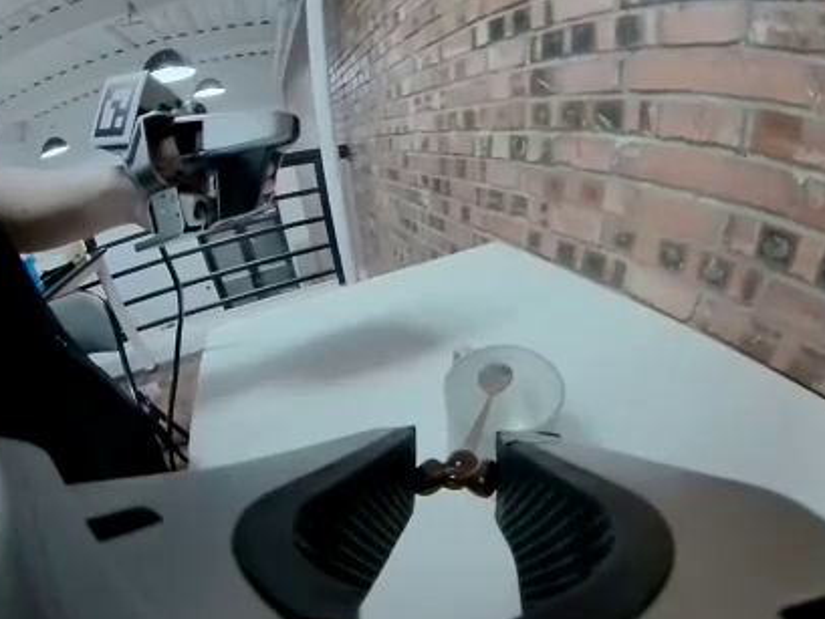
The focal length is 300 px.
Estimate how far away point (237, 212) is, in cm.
25.6
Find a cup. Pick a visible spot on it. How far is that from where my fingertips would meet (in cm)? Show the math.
Where the fingertips would meet: at (434, 419), depth ≈ 10.7 cm
Cup: at (521, 390), depth ≈ 19.3 cm
Ahead = object depth - fingertip depth = 19.3 - 10.7 = 8.6 cm
Right of the fingertips ≈ 5.3 cm
Down from the fingertips ≈ 2.2 cm
Straight-line distance = sqrt(ahead^2 + right^2 + down^2) = sqrt(8.6^2 + 5.3^2 + 2.2^2) = 10.3 cm
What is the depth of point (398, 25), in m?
0.819
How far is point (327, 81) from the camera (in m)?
1.288
